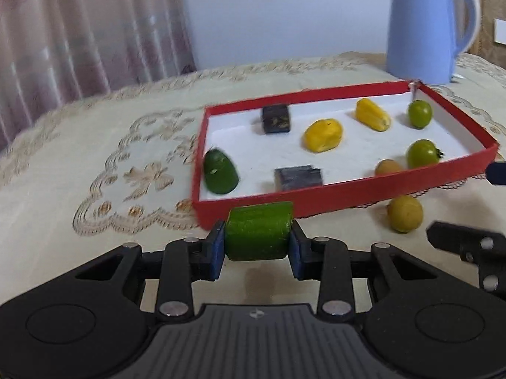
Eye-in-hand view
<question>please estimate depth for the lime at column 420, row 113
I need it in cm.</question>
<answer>30.2 cm</answer>
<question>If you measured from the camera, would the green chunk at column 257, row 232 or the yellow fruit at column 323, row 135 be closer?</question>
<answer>the green chunk</answer>
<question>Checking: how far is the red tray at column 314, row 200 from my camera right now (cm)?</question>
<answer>21.2 cm</answer>
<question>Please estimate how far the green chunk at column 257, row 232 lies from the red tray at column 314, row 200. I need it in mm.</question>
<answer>93 mm</answer>
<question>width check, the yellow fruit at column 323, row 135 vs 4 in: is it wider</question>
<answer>no</answer>
